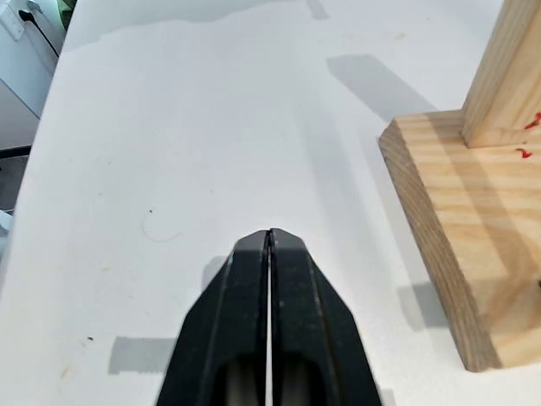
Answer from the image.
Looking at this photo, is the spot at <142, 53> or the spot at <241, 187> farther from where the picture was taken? Of the spot at <142, 53> and the spot at <241, 187>, the one sitting further away is the spot at <142, 53>.
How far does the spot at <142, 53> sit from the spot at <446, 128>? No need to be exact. The 3D distance between the spot at <446, 128> and the spot at <142, 53> comes to 241 millimetres.
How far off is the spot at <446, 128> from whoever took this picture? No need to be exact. Judging by eye, the spot at <446, 128> is 153 millimetres from the camera.
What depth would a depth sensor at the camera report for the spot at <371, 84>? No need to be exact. Along the camera's viewing axis, the spot at <371, 84> is 207 millimetres out.
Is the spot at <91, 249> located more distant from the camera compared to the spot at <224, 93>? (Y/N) N
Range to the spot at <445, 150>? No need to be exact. The camera depth at the spot at <445, 150> is 145 millimetres.
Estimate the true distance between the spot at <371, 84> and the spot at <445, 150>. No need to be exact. The direct distance between the spot at <371, 84> and the spot at <445, 150> works out to 89 millimetres.
